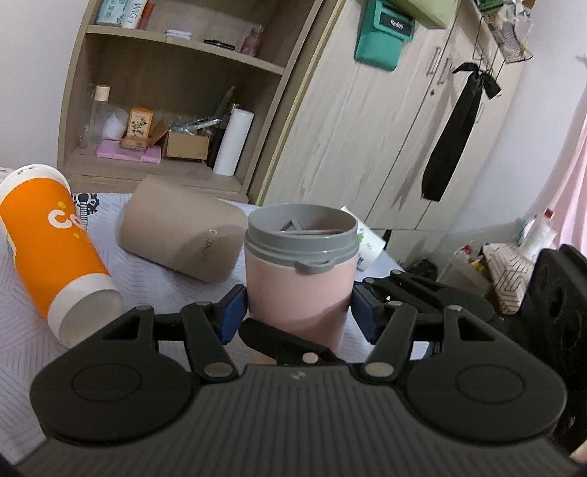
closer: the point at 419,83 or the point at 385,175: The point at 419,83
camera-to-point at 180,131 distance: 25.9 inches
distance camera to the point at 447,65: 25.6 inches
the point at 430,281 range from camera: 7.1 inches
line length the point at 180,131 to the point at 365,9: 22.0 inches
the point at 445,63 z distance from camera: 25.3 inches
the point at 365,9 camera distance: 18.0 inches
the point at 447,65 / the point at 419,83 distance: 5.9 inches
